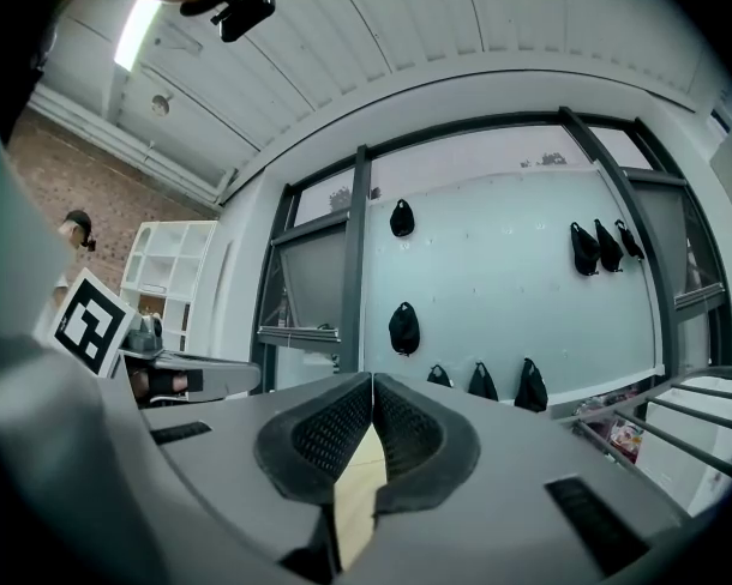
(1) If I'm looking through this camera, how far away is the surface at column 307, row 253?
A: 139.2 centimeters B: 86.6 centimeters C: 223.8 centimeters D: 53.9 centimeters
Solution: A
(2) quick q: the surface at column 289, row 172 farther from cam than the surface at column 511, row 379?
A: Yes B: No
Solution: A
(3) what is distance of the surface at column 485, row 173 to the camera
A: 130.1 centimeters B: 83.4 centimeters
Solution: B
